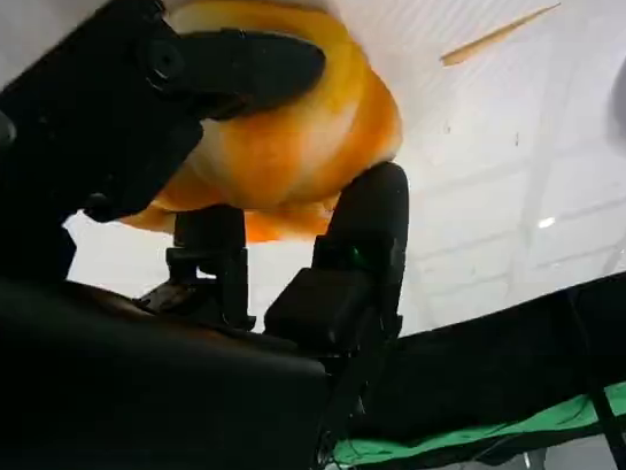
Operator: Tell which is farther away: the point at [588, 48] or the point at [432, 161].
Robot: the point at [432, 161]
Operator: Guess how far the point at [430, 98] is from the lens.
Robot: 0.185 m
Operator: How far off is the point at [522, 434] from whoever took this picture?
Robot: 0.811 m
Operator: Find the depth of the point at [609, 45].
Robot: 0.173 m
Operator: Which one is more in the foreground, the point at [554, 428] or the point at [479, 183]?
Robot: the point at [479, 183]
